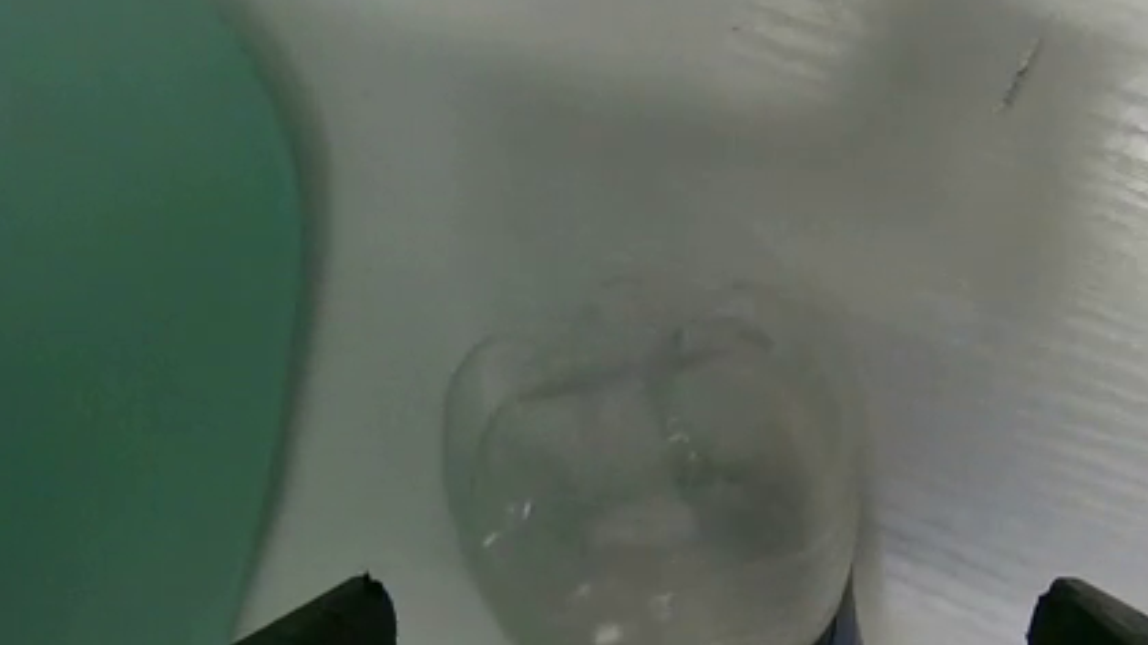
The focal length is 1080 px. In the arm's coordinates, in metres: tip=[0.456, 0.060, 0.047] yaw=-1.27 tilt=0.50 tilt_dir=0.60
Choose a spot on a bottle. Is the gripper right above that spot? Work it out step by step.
Bottle: pixel (651, 457)
Spot straight below the gripper: (712, 594)
Offset right in the image ≈ -0.009 m
Offset up in the image ≈ 0.018 m
Image right, in the arm's axes = (cos(yaw), sin(yaw)) = (cos(-1.27), sin(-1.27)) = (0.296, -0.955)
Image up, in the arm's axes = (-sin(yaw), cos(yaw)) = (0.955, 0.296)
Move = offset right · image right + offset up · image up = -0.009 · (0.296, -0.955) + 0.018 · (0.955, 0.296) = (0.015, 0.014) m
Target = tip + move = (0.456, 0.060) + (0.015, 0.014) = (0.471, 0.074) m
Length of the move = √(0.015² + 0.014²) = 0.021 m
Lined up (within 0.02 m)? 0.021 ≥ 0.02, so no
